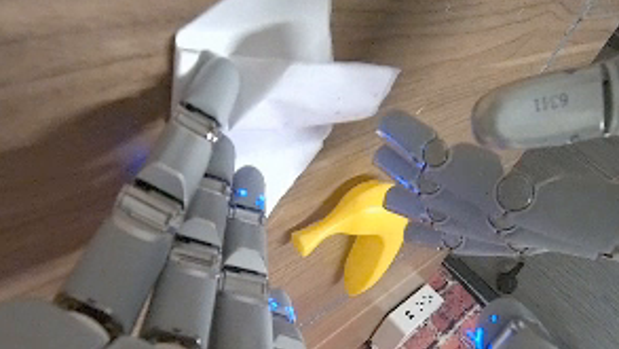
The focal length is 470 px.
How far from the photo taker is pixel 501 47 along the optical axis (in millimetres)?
371

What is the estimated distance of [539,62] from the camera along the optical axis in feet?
1.571

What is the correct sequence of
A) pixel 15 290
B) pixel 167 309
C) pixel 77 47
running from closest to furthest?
pixel 167 309
pixel 77 47
pixel 15 290

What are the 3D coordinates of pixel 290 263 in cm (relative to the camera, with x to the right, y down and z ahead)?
(-1.4, 5.8, 32.1)

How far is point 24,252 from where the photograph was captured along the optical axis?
148 millimetres

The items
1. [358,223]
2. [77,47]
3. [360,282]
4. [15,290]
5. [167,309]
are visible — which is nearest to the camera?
[167,309]

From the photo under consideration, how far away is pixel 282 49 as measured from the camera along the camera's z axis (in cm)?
18.2

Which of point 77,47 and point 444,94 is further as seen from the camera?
point 444,94

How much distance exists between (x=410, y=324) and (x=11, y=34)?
0.756 metres

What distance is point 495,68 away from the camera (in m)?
0.389

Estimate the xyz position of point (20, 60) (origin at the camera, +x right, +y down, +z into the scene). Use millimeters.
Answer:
(-70, -25, 117)

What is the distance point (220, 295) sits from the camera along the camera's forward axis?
0.115 meters

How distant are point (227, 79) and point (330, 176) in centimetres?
14.4

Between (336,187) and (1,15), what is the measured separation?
21.5 cm

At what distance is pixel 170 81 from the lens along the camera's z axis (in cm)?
15.5

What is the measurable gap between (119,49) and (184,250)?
0.058 meters

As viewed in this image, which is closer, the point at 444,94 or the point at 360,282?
the point at 444,94

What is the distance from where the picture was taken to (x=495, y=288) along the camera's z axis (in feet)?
6.423

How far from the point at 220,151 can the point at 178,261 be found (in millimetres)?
45

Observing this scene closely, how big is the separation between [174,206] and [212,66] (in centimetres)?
5.6

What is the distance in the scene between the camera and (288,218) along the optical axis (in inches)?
10.94

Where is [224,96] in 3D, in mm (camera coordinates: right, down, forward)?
(-25, -20, 144)
